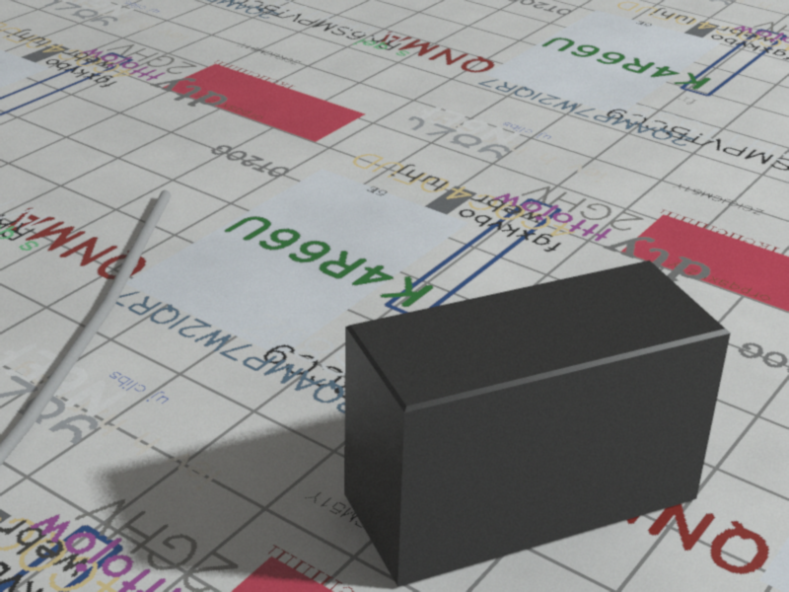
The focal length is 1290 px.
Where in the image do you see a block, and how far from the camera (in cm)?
(527,415), 34.1 cm

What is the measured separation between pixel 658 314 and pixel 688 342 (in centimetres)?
1.4

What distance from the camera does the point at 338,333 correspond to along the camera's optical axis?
460 millimetres

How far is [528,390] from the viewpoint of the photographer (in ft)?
1.102

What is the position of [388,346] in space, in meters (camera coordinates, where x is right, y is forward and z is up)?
(-0.002, 0.344, -0.014)

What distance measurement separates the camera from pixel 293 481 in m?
0.393

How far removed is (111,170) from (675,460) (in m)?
0.294

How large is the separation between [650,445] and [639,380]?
2.6 centimetres

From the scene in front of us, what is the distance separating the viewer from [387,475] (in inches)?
13.59

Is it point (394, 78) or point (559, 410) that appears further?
point (394, 78)

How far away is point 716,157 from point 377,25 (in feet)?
0.715

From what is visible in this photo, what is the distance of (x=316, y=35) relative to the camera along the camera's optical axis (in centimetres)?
69.6

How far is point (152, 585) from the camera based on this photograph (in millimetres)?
355

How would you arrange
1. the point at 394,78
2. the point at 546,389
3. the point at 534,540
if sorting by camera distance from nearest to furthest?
1. the point at 546,389
2. the point at 534,540
3. the point at 394,78

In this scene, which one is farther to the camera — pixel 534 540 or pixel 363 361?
pixel 534 540

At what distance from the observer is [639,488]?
376mm

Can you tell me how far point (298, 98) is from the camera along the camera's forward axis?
24.70 inches

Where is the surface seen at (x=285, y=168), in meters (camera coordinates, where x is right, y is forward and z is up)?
(-0.048, 0.565, 0.056)
